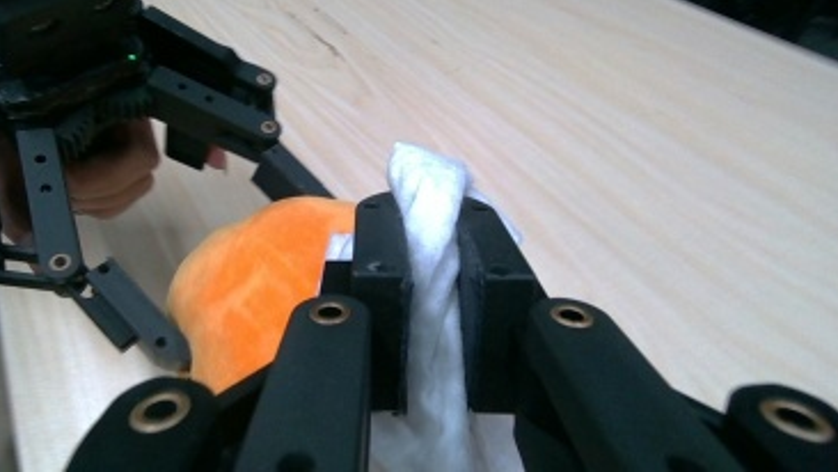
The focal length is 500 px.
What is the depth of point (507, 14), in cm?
45.4
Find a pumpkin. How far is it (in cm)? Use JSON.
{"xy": [250, 271], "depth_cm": 11.6}
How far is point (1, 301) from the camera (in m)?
0.245
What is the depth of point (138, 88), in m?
0.177
